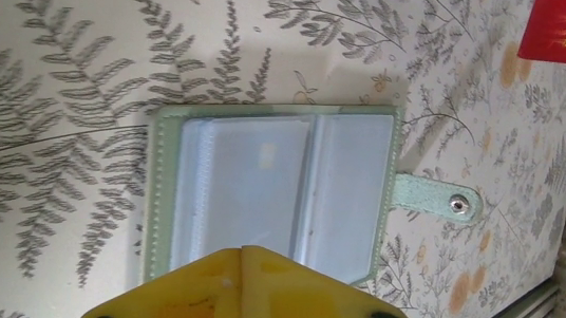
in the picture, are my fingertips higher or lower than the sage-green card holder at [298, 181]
lower
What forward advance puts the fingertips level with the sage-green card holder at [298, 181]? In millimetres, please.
82 mm
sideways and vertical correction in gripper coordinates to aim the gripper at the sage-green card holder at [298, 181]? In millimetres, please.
right: 26 mm, down: 32 mm
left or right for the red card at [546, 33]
right
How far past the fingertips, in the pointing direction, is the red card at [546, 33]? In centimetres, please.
28.6 cm
